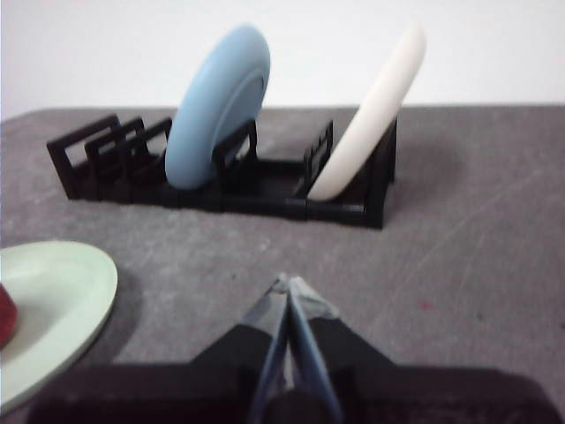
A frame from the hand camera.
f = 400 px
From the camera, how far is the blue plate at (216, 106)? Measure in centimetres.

36.7 centimetres

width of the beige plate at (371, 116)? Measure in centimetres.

3.0 centimetres

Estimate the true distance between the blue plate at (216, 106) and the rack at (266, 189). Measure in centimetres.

14.2 centimetres

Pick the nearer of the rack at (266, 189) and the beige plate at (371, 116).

the beige plate

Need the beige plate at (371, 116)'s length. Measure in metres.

0.165 metres

